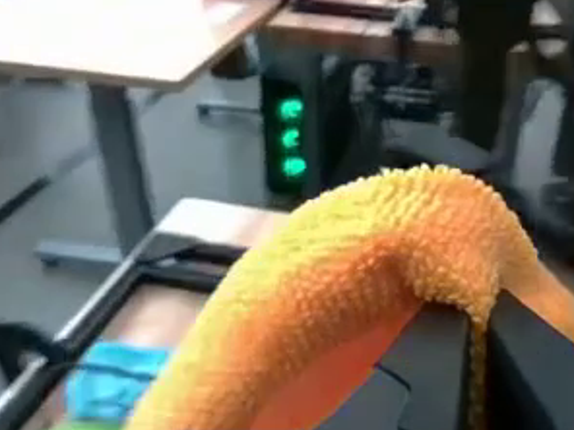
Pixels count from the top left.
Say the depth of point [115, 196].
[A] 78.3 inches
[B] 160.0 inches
[A] 78.3 inches
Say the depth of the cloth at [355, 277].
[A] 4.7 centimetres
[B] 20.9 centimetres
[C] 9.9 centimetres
[C] 9.9 centimetres
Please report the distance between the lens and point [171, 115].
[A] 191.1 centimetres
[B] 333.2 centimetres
[B] 333.2 centimetres
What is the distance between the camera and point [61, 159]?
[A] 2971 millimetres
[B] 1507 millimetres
[A] 2971 millimetres
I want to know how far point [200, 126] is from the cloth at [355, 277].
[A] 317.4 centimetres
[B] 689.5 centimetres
[A] 317.4 centimetres
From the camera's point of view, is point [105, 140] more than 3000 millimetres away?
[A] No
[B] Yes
[A] No
